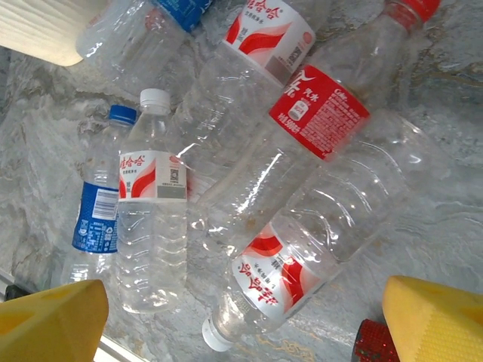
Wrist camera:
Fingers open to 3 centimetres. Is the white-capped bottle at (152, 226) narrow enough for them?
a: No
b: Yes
a: No
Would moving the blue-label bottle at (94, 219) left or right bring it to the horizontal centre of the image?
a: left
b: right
b: right
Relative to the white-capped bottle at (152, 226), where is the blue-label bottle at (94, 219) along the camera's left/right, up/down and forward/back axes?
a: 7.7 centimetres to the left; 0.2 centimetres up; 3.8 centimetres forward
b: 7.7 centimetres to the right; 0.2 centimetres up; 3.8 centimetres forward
a: 7.7 centimetres to the left; 0.2 centimetres up; 3.8 centimetres forward
